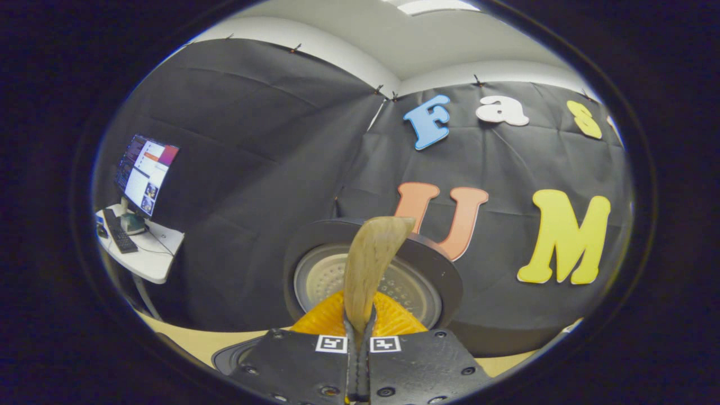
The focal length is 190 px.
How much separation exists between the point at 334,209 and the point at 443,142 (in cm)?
61.4

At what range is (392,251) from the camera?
0.093 metres

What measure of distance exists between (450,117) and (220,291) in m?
1.428

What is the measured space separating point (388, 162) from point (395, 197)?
8.65 inches

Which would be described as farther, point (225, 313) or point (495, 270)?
point (225, 313)

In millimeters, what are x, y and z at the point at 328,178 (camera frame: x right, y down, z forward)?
(-136, -223, 849)

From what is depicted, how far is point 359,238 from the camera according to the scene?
9.2 cm

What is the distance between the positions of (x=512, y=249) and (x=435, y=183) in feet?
1.290

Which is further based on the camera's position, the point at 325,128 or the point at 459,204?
the point at 325,128

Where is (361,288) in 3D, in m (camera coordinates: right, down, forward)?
(0.003, 0.041, 0.092)

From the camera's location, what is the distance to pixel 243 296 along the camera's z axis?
67.5 centimetres

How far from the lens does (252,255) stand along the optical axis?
695mm

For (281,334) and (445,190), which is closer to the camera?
(281,334)

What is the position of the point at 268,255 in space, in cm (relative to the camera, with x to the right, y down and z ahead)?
(-38.6, 17.6, 73.1)

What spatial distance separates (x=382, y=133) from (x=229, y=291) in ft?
3.923

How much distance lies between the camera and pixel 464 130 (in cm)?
61.0

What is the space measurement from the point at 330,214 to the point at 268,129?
1.801 ft

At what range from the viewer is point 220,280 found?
626mm

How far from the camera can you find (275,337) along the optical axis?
0.064 meters

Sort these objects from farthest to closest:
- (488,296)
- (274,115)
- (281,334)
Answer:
(274,115) > (488,296) > (281,334)

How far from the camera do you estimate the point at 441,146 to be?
671 mm

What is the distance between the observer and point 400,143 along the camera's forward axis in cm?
83.5

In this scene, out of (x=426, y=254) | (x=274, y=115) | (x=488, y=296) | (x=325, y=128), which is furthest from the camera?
(x=325, y=128)
